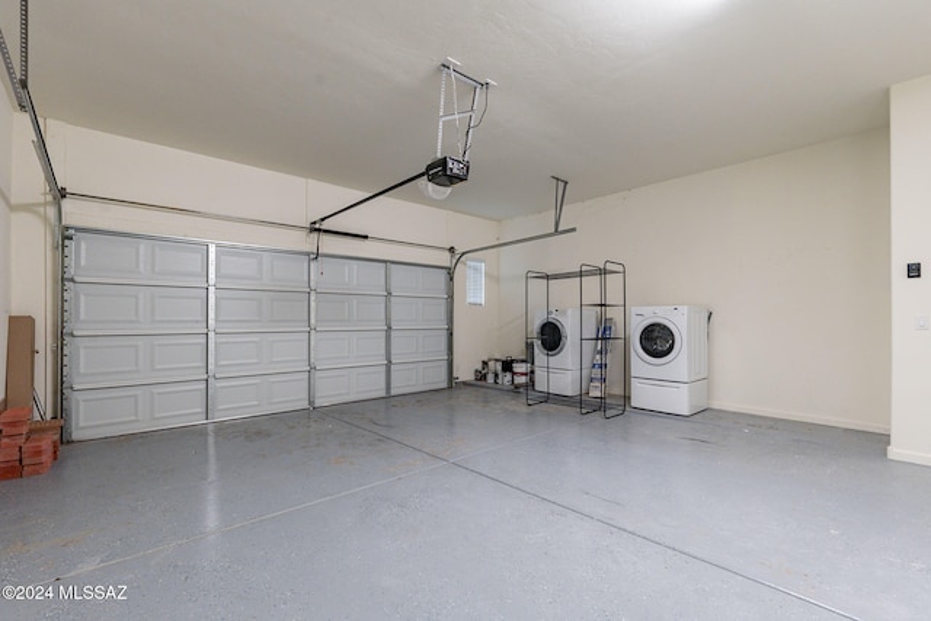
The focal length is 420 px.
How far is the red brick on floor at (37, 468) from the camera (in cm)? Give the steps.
Endpoints: (21, 471), (50, 468)
Real size ≈ 22.4 cm
Size in the image = √((50 − 21)² + (471 − 468)²) = 29 px
Depth = focal length × real size ÷ size in the image = 420 × 22.4 ÷ 29 = 324.4 cm
